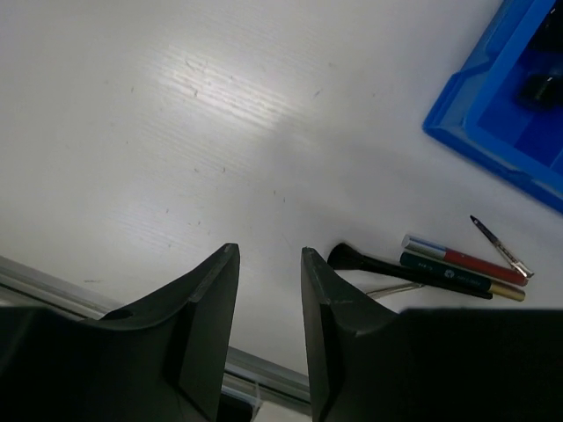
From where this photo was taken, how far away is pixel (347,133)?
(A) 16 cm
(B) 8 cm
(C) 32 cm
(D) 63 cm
C
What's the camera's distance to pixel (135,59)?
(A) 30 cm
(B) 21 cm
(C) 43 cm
A
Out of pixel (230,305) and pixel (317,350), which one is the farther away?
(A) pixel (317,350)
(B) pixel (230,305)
B
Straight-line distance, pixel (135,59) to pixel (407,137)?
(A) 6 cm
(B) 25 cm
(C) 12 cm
B
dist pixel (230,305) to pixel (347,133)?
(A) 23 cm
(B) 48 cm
A
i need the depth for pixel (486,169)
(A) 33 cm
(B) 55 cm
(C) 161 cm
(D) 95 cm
A
